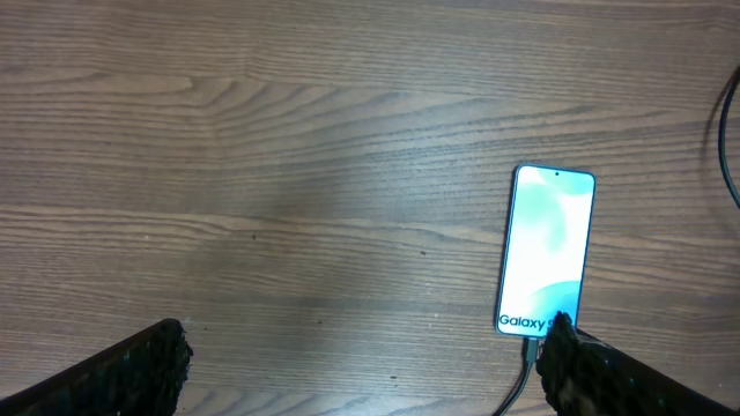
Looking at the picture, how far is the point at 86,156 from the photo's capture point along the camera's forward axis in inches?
13.31

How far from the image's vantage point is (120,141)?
13.33 inches

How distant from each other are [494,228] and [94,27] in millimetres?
409

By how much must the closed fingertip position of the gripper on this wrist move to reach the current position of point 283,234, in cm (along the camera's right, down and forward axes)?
(-7.9, -1.1, 25.0)

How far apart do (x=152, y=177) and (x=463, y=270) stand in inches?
11.78

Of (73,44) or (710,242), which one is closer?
(73,44)

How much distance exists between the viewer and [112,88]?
0.337m

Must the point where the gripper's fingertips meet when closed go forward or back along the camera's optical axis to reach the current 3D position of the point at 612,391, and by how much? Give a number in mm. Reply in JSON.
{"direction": "back", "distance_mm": 25}

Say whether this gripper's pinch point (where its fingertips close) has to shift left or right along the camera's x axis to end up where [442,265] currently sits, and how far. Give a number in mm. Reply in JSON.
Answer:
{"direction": "right", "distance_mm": 68}

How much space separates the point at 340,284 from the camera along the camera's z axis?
0.349 m

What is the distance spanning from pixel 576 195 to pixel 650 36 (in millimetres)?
170

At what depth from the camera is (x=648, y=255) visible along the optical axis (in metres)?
0.359

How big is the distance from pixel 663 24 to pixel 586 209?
7.58 inches

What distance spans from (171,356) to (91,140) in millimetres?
337

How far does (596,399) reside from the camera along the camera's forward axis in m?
0.076

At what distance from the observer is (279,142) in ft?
1.126

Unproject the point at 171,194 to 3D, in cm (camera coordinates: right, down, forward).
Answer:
(-18.2, -1.3, 34.1)

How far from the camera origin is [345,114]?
345 millimetres

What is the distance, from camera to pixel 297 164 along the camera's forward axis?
0.344m

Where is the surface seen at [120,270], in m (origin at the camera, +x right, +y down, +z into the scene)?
(-0.230, 0.057, 0.342)

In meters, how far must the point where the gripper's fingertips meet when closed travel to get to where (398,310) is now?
0.265

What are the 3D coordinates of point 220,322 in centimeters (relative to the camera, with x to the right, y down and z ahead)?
(-13.9, 10.6, 34.6)

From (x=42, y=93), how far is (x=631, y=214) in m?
0.558
